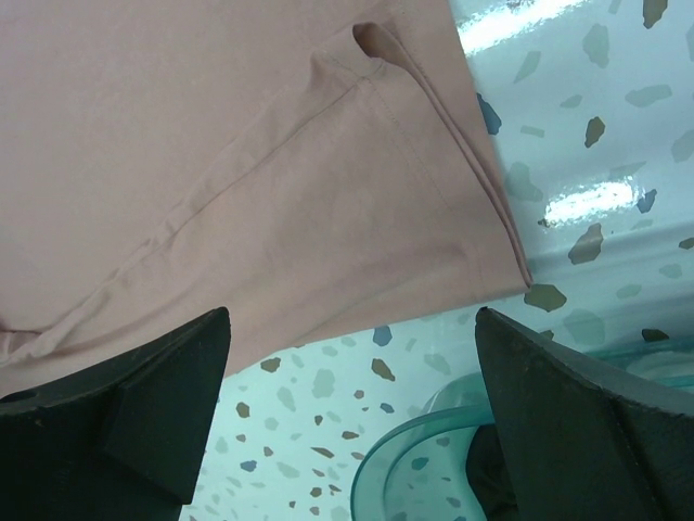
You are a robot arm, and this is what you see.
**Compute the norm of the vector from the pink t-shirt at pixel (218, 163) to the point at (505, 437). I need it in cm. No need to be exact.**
21 centimetres

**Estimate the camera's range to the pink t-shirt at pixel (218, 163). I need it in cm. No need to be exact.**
25 centimetres

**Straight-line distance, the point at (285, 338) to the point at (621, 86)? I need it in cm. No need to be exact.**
23 centimetres

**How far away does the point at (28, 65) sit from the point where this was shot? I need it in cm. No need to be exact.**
27 centimetres

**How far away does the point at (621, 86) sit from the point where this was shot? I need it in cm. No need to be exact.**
18 centimetres

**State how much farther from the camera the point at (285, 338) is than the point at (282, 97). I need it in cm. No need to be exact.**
6 centimetres

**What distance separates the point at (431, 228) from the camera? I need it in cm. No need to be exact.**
23 centimetres

